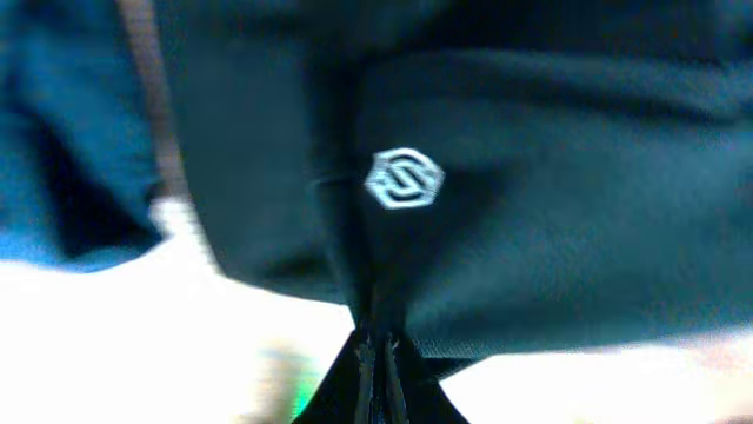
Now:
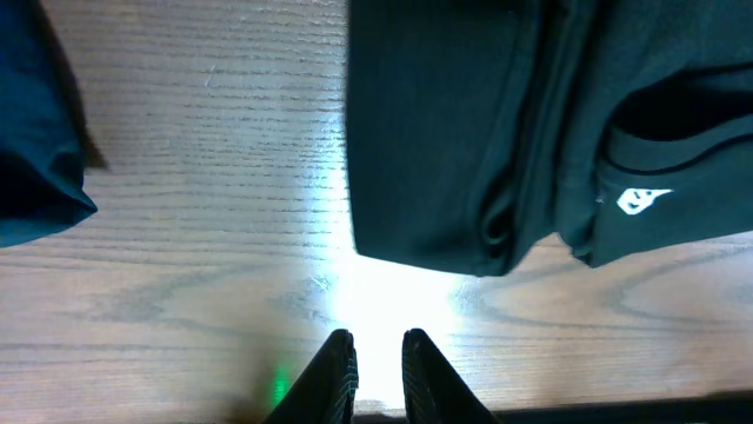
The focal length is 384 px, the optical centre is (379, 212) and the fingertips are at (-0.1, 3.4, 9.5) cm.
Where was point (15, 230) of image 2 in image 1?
[108, 255]
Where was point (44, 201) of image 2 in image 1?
[124, 230]
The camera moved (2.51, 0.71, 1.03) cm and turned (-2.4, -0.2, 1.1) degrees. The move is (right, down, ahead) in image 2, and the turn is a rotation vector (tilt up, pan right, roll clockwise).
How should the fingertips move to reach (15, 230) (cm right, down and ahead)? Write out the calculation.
In image 1: (108, 255)
Lens distortion: small
With the camera's turn undone = (108, 255) rotated by (2.4, 0.2, -1.1) degrees = (112, 244)
Parallax in x = 112 − 15 = 97 px
Pixels from centre = 112 − 379 = -267 px
Depth = (focal length × move right − pixels from centre × move ahead) ÷ parallax = (384 × 2.51 − (-267) × 1.03) ÷ 97 = (963.84 − (-275.01)) ÷ 97 = 1238.85 ÷ 97 = 12.8 cm
Right of the camera ≈ -12.3 cm
Down from the camera ≈ 0.6 cm
Offset = (right, down, depth) − fingertips = (-12.3, 0.6, 12.8) − (-0.1, 3.4, 9.5) = (-12.2, -2.8, 3.3) cm
Between the fingers? no
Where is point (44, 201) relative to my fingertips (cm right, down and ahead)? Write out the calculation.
In image 1: (124, 230)
Lens distortion: small
With the camera's turn undone = (124, 230) rotated by (2.4, 0.2, -1.1) degrees = (127, 219)
Parallax in x = 127 − 44 = 83 px
Pixels from centre = 127 − 379 = -252 px
Depth = (focal length × move right − pixels from centre × move ahead) ÷ parallax = (384 × 2.51 − (-252) × 1.03) ÷ 83 = (963.84 − (-259.56)) ÷ 83 = 1223.4 ÷ 83 = 14.7 cm
Right of the camera ≈ -13.1 cm
Down from the camera ≈ -0.4 cm
Offset = (right, down, depth) − fingertips = (-13.1, -0.4, 14.7) − (-0.1, 3.4, 9.5) = (-13.0, -3.8, 5.2) cm
Between the fingers? no
